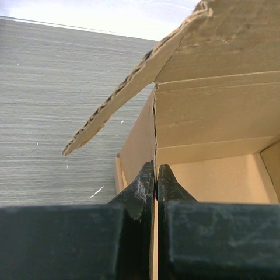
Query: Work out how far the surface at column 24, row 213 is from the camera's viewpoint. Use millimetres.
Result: Approximately 36 millimeters.
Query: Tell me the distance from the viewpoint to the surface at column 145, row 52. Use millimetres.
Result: Approximately 471 millimeters.
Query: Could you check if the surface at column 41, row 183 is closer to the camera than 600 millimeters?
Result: Yep.
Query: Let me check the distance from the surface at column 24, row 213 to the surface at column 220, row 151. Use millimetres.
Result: Approximately 314 millimeters.
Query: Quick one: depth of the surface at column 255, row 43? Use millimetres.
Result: Approximately 112 millimeters.
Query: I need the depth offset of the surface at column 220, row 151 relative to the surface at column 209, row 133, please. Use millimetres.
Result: Approximately 85 millimeters.
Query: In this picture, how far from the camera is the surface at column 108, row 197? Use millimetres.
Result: Approximately 322 millimeters.
